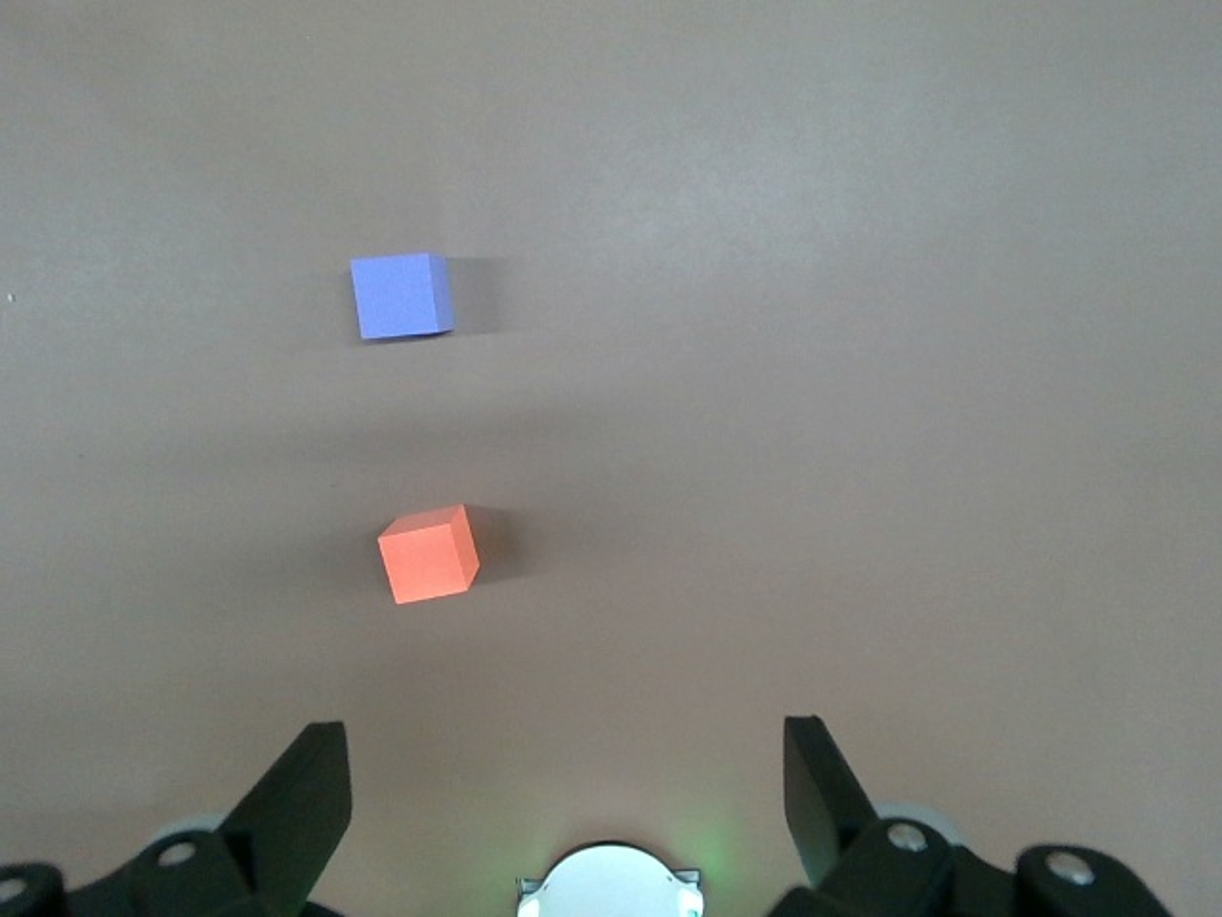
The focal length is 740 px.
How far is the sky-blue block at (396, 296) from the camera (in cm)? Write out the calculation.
True span ~ 7.1 cm
Endpoints: (356, 300), (449, 291)
Span in the image = sqrt((449 - 356)**2 + (300 - 291)**2) = 93 px
Distance from the camera = focal length * true span / span in the image = 740 * 7.1 / 93 = 56.5 cm
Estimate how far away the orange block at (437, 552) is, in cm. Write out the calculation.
True span ~ 7.5 cm
Endpoints: (384, 566), (473, 544)
Span in the image = sqrt((473 - 384)**2 + (566 - 544)**2) = 92 px
Distance from the camera = focal length * true span / span in the image = 740 * 7.5 / 92 = 60.3 cm
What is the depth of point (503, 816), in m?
0.738
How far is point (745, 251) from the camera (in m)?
0.614
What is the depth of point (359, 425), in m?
0.648
